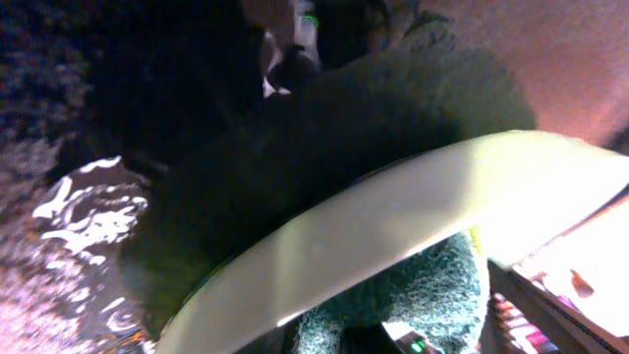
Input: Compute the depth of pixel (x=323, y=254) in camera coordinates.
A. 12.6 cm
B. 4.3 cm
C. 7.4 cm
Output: C.
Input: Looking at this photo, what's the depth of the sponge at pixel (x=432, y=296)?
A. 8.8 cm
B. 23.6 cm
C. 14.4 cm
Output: A.
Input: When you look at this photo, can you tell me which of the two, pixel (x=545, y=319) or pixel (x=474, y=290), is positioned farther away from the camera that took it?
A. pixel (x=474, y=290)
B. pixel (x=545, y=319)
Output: B.
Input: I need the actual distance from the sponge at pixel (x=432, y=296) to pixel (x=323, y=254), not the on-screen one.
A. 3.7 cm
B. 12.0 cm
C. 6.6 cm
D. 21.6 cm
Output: A.
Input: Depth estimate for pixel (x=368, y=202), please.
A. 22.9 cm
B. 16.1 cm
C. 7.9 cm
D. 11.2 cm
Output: C.
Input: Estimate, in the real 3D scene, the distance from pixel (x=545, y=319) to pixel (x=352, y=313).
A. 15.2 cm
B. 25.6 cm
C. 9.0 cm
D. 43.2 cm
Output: A.
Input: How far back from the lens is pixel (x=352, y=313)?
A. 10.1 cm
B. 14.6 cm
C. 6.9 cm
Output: C.
